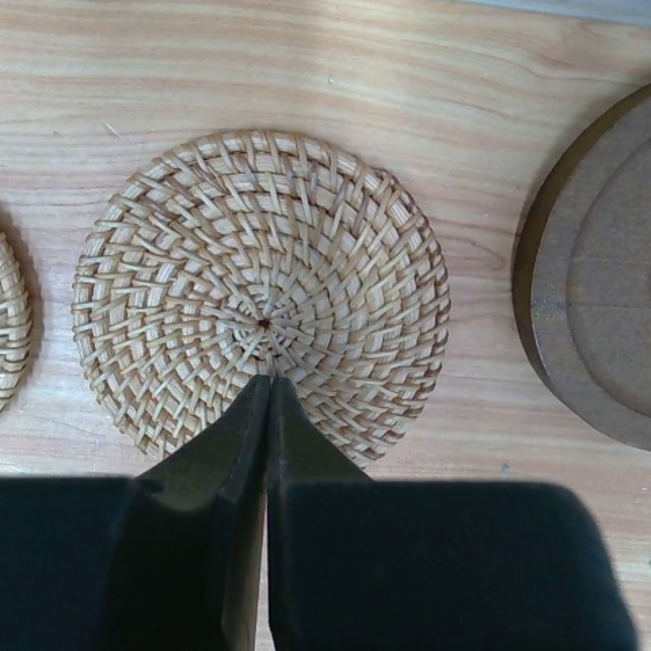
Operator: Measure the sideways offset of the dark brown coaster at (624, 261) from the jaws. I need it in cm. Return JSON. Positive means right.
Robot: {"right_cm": 9.6}
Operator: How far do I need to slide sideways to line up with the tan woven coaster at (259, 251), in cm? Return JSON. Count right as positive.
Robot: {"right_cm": -0.3}
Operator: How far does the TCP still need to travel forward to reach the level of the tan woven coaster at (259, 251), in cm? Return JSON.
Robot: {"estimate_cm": 2.6}
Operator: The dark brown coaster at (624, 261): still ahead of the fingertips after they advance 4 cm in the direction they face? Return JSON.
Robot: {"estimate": false}
